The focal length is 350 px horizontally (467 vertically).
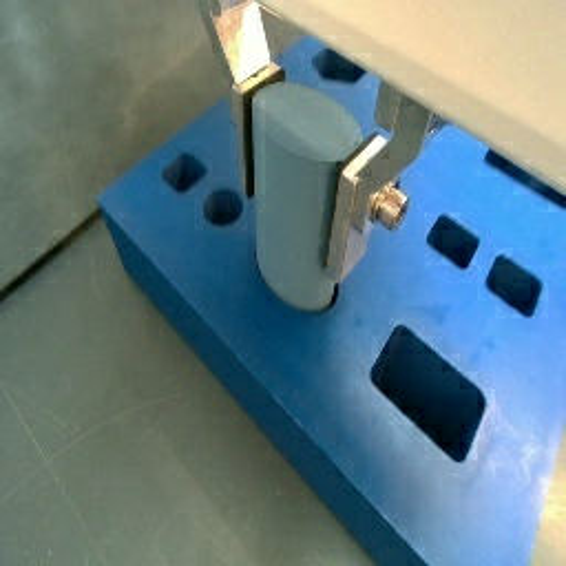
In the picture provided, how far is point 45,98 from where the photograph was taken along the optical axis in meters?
0.234

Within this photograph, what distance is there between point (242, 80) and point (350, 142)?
4.5 cm

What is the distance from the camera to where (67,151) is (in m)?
0.243

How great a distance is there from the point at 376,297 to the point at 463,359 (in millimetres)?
43

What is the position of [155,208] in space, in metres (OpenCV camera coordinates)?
(-0.068, -0.032, 0.195)

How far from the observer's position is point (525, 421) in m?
0.142

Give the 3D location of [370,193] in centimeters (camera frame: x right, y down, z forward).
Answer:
(3.0, -2.2, 11.0)

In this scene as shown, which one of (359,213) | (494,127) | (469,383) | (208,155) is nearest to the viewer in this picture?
(494,127)

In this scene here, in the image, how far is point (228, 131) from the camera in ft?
0.744

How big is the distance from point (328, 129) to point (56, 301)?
201mm

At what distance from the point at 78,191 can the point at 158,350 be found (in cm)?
11.4

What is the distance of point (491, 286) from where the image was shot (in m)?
0.193

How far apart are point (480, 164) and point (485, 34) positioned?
0.179 m

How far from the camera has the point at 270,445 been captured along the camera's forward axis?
0.608ft

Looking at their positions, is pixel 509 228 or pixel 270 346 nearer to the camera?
pixel 270 346

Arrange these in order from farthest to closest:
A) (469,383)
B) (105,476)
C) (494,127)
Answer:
(105,476), (469,383), (494,127)

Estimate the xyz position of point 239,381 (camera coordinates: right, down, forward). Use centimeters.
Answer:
(-1.8, 3.5, 16.9)

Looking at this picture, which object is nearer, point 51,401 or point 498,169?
point 51,401

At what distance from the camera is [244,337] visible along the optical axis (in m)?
0.159

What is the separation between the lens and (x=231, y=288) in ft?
0.560

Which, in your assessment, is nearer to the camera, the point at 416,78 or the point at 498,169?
the point at 416,78

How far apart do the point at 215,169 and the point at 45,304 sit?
13.2cm

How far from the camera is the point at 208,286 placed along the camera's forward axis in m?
0.171
